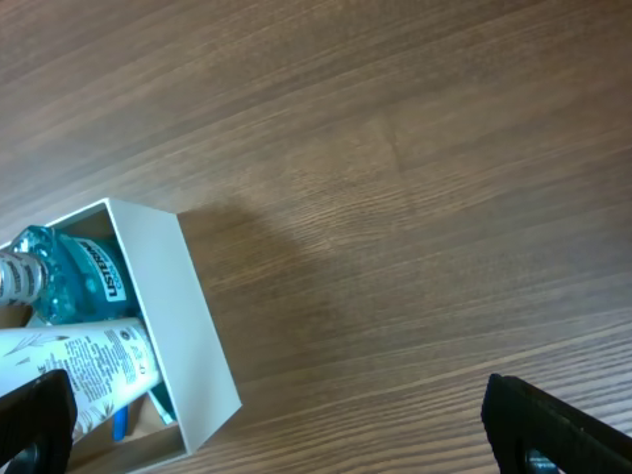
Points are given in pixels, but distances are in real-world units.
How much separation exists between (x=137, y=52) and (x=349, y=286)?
12.24 inches

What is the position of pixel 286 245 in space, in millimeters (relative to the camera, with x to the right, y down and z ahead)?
(-27, 8, 375)

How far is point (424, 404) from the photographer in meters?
0.348

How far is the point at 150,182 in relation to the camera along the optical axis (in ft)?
1.314

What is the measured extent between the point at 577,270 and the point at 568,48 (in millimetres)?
178

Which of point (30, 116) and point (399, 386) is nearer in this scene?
point (399, 386)

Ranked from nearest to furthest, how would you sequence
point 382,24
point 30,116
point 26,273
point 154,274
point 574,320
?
point 26,273, point 154,274, point 574,320, point 382,24, point 30,116

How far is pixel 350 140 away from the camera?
37.4 centimetres

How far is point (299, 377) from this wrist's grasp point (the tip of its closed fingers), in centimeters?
28.3

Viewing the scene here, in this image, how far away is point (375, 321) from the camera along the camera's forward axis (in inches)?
14.12

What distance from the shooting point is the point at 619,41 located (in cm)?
34.7

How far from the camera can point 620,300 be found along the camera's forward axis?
33.3 cm

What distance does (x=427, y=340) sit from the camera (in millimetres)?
351

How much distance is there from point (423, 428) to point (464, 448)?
1.31 inches

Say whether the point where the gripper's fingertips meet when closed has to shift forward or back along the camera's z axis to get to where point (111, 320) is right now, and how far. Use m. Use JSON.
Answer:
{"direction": "forward", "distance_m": 0.189}

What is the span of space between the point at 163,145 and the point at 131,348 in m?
0.209

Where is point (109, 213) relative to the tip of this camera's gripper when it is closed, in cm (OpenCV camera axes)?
(-13.8, -5.1, 19.5)

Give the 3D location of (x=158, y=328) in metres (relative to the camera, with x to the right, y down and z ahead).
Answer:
(-0.109, 0.063, 0.289)

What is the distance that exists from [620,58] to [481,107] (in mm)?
108

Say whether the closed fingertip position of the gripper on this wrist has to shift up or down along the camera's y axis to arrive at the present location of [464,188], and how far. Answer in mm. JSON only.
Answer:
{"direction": "up", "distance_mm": 74}

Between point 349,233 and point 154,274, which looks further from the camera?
point 349,233

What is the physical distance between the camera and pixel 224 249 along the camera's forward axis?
384mm

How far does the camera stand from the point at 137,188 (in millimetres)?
403

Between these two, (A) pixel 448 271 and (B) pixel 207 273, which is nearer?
(A) pixel 448 271

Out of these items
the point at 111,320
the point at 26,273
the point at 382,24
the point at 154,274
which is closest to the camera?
the point at 26,273

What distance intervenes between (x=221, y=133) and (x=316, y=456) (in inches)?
11.65

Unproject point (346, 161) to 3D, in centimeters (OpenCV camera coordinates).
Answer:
(2.6, -6.5, 37.3)
